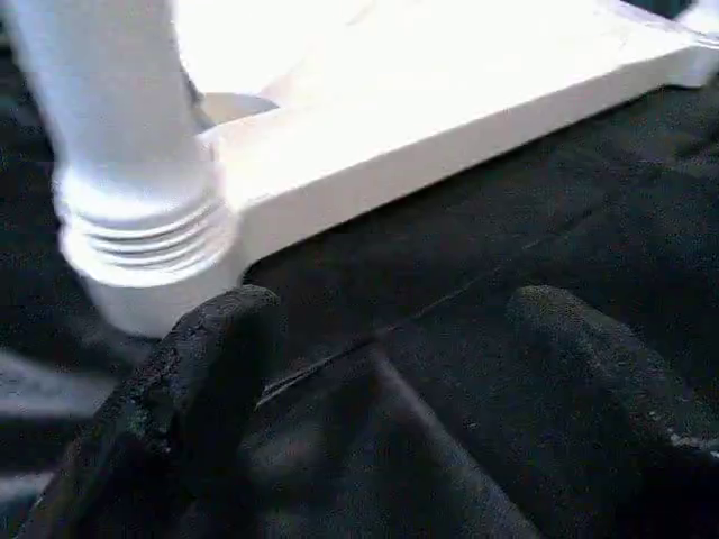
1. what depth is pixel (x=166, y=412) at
0.064 m
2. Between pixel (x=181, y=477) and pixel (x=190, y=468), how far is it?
0.002 m
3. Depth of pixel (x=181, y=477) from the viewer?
0.067 m
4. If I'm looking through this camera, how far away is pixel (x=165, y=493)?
0.065 m
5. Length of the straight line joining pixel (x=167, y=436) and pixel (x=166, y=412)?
0.003 m
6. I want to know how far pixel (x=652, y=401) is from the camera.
0.064 m
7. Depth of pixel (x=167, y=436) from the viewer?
0.063 m
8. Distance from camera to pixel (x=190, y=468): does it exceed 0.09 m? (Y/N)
N
